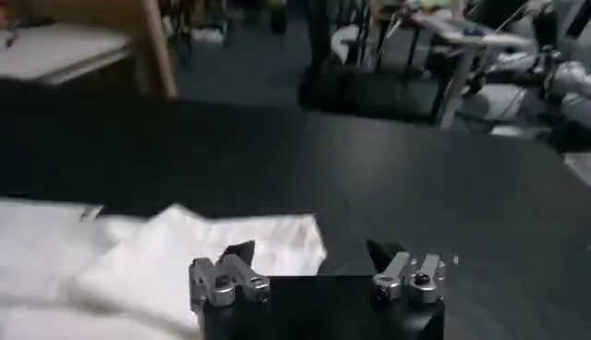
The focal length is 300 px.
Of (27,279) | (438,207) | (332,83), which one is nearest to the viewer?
(27,279)

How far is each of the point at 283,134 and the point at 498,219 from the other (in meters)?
0.347

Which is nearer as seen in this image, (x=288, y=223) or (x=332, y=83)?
(x=288, y=223)

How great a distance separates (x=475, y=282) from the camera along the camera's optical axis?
1.003 ft

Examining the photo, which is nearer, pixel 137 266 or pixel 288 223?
pixel 137 266

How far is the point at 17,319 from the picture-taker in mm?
241

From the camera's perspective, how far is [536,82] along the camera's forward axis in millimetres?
1201

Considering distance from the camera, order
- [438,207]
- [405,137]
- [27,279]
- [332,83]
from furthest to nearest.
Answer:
[332,83] → [405,137] → [438,207] → [27,279]

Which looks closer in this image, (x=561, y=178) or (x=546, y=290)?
(x=546, y=290)

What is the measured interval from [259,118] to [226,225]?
292mm

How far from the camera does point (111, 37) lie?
1.115 metres

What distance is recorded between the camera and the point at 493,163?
19.47 inches

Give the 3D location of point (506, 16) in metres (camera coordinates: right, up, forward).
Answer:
(1.021, 0.769, 1.450)

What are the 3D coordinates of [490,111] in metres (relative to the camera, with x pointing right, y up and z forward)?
(1.561, 0.504, 2.405)

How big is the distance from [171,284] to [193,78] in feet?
10.518

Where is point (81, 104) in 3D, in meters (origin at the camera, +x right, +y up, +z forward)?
(-0.437, 0.139, 0.602)

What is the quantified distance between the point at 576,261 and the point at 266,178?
0.381 meters

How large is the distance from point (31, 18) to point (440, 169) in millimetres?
1736

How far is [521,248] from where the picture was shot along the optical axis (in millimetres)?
345

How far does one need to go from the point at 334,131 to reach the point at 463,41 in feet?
3.714

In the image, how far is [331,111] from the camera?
1641 millimetres

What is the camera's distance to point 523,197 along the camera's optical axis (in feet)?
1.387

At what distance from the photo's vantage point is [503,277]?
312mm
